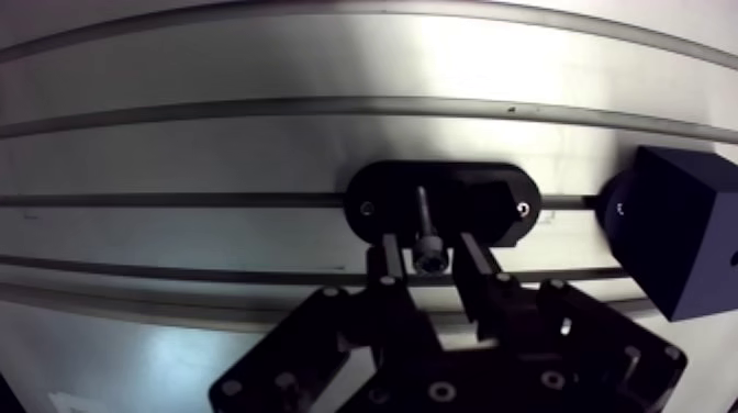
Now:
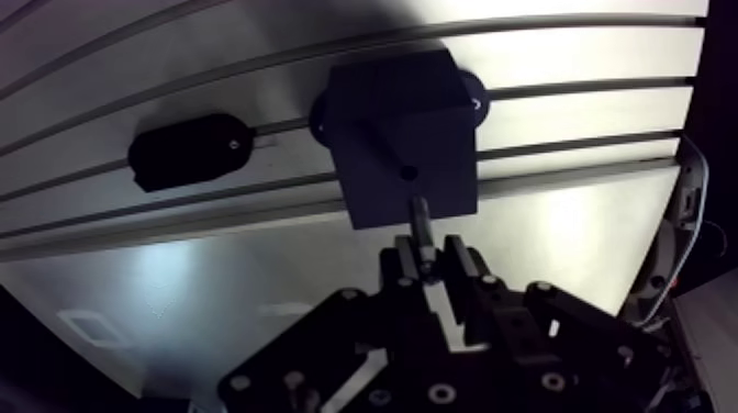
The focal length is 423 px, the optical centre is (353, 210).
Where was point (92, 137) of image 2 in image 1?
[284, 143]
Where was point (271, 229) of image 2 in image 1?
hidden
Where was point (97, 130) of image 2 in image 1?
[301, 133]
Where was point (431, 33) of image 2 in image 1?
[707, 136]
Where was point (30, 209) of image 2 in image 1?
[81, 232]
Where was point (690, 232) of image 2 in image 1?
out of view
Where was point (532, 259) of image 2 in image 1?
[686, 378]
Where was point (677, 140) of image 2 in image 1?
out of view
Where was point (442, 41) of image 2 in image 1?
[714, 145]
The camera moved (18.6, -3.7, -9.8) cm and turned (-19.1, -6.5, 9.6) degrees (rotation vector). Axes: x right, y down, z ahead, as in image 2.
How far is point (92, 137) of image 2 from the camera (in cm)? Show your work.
Same point in image 1: (284, 143)
Lens distortion: too large to triangulate
Depth by eye ≈ 28.8 cm
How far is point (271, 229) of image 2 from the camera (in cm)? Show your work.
Same point in image 1: hidden, so can't triangulate
Depth by eye ≈ 34.4 cm
